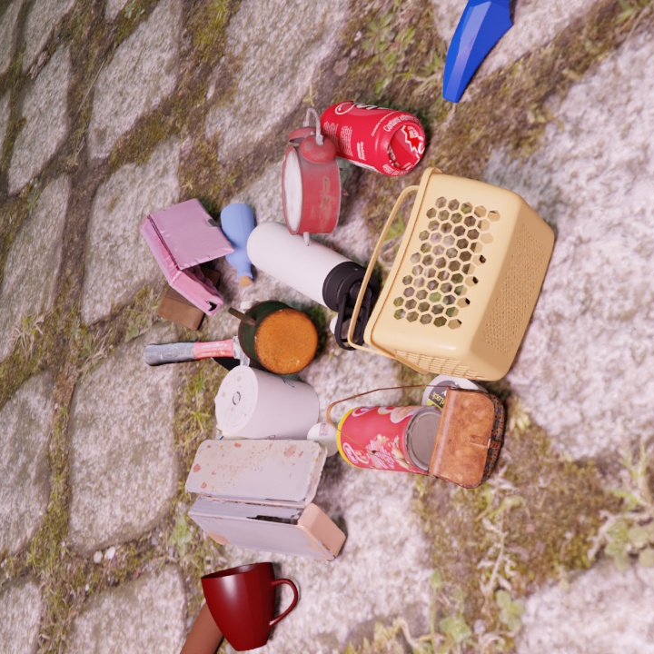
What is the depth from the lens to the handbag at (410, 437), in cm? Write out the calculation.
Opposite edges: (342, 416), (502, 447)
True span across the view ≈ 14.8 cm
Span in pixels = sqrt((502 - 342)^2 + (447 - 416)^2) = 163 px
Focal length ≈ 830 px
Depth = focal length * true span / span in pixels = 830 * 14.8 / 163 = 75.4 cm
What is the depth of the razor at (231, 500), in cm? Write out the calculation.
Opposite edges: (224, 437), (231, 502)
True span across the view ≈ 8.7 cm
Span in pixels = sqrt((231 - 224)^2 + (502 - 437)^2) = 65 px
Depth = focal length * true span / span in pixels = 830 * 8.7 / 65 = 111.1 cm
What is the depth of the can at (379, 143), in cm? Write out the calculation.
Opposite edges: (320, 127), (425, 148)
True span across the view ≈ 13.1 cm
Span in pixels = sqrt((425 - 320)^2 + (148 - 127)^2) = 107 px
Depth = focal length * true span / span in pixels = 830 * 13.1 / 107 = 101.6 cm
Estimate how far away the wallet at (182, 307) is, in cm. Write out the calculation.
Opposite edges: (204, 266), (180, 326)
True span across the view ≈ 10.1 cm
Span in pixels = sqrt((204 - 180)^2 + (326 - 266)^2) = 65 px
Depth = focal length * true span / span in pixels = 830 * 10.1 / 65 = 129.0 cm
